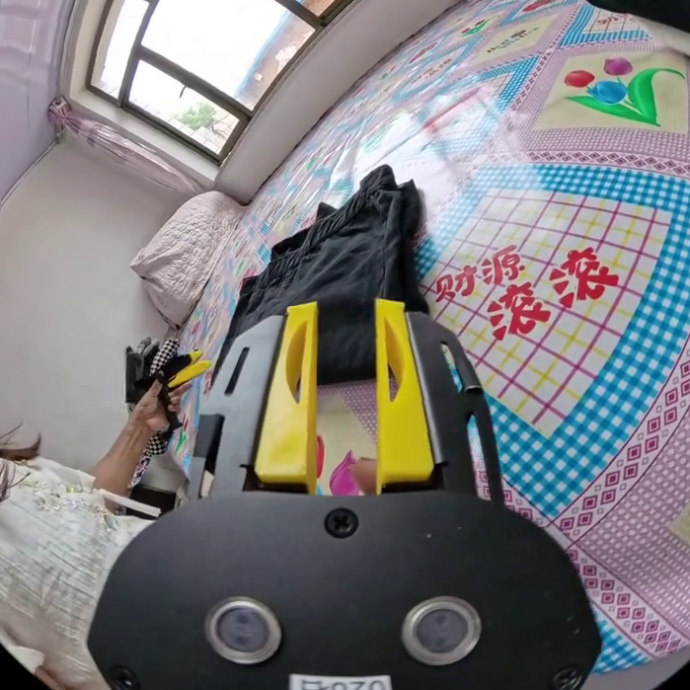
viewer distance to the surface at (446, 465) (m) ... 0.066
the surface at (280, 71) z distance from camera (m) ... 1.427
point-to-point distance the surface at (559, 494)–the surface at (305, 137) (m) ... 2.225
the surface at (189, 269) vs the surface at (559, 494) depth delta (m) ... 1.868
the surface at (490, 144) depth (from camera) (m) ... 0.284
farther item, the surface at (236, 460) vs the surface at (305, 137) ... surface at (305, 137)
